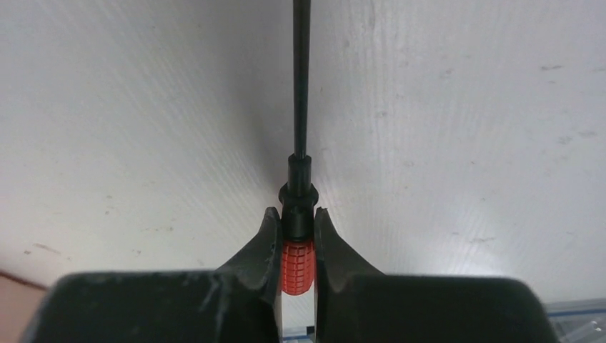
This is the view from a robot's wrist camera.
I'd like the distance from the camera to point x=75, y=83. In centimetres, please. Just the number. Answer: 11.5
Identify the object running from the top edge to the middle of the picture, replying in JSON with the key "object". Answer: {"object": "a tool with a long thin black shaft, probably a screwdriver"}
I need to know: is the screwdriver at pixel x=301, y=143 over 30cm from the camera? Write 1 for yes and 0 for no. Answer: 0
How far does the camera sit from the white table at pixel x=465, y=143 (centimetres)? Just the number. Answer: 14.3
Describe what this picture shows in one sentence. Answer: A black gripper holds a tool with a long thin black shaft and a red and black handle above a scuffed white surface.
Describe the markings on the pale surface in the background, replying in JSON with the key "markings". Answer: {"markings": "scattered small dark scuffs and smudges"}
